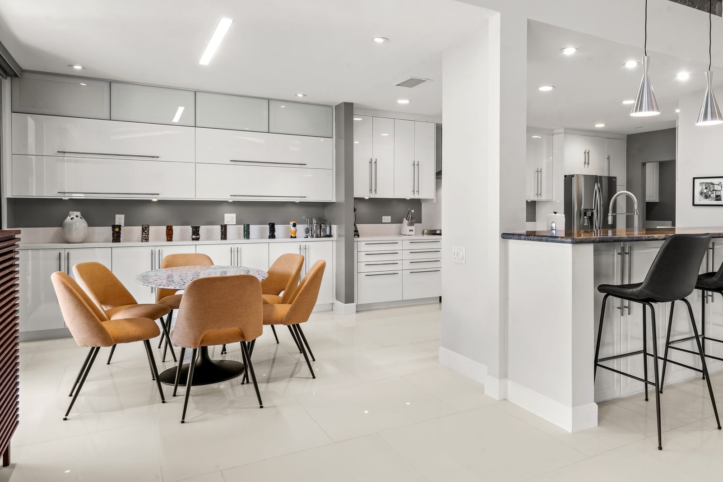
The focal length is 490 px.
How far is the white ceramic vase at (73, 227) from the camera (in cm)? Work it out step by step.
Edge pixels: (75, 211), (75, 243)
True span ≈ 31.4 cm
Apparent span = 243 - 211 = 32 px
Distance = focal length · true span / apparent span = 490 · 31.4 / 32 = 480.8 cm
